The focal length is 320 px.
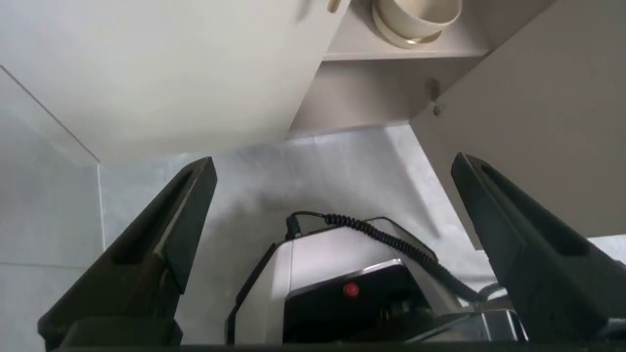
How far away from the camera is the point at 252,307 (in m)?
0.56

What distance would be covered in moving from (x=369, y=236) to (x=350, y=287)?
10.5 cm

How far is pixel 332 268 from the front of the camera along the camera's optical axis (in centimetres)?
59.7

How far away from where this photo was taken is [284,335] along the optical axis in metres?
0.55

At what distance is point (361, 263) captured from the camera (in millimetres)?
614

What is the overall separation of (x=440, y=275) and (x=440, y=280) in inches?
0.44

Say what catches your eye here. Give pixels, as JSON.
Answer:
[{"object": "bowl", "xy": [419, 15]}]

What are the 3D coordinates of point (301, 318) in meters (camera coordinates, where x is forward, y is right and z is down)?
(0.566, -0.018, 0.243)

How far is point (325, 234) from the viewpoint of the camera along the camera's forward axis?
607 mm

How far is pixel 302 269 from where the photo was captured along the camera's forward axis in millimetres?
582

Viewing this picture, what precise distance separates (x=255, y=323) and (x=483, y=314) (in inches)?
14.08

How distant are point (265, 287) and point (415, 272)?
0.30m

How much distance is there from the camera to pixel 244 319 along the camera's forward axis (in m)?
0.56

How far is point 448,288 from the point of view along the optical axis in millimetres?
670

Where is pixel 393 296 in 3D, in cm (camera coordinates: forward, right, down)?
(62.0, 15.9, 22.5)
